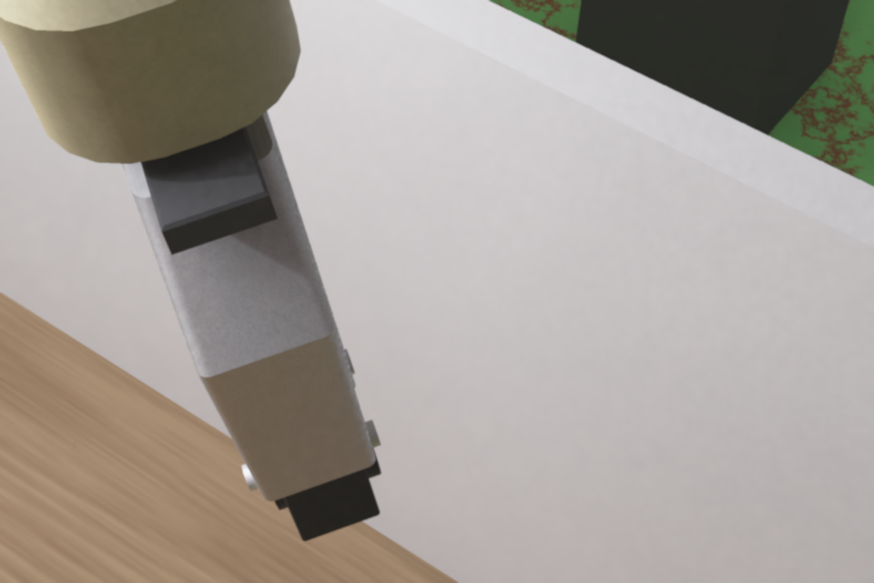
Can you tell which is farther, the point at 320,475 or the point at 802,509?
the point at 802,509

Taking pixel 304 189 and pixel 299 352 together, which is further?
pixel 304 189

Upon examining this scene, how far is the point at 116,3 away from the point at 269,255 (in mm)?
46

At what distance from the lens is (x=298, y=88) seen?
0.54 meters

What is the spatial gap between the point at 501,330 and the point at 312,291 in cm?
32.4

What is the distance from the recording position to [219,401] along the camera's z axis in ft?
0.80

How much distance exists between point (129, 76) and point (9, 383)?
1.773ft

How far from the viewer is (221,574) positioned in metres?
0.67

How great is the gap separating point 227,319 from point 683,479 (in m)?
0.33

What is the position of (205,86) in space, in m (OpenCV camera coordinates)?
(-0.028, -0.025, 0.212)

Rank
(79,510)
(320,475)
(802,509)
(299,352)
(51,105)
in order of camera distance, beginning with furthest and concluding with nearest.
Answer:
(79,510) > (802,509) > (320,475) > (299,352) > (51,105)

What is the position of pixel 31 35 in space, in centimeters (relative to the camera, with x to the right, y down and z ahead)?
(-4.7, -2.9, 20.1)

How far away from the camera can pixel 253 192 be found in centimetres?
22.0

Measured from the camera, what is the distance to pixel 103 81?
8.12 inches

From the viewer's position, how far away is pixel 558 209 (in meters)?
0.50

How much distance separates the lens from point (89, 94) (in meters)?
0.21

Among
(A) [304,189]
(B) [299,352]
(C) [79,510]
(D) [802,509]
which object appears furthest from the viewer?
(C) [79,510]

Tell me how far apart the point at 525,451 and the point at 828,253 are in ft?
0.55

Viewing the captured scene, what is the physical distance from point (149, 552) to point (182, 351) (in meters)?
0.08

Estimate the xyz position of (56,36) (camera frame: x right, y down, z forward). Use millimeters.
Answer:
(-43, -29, 200)

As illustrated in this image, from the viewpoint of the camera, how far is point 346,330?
610 millimetres

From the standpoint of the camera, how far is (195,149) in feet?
0.74
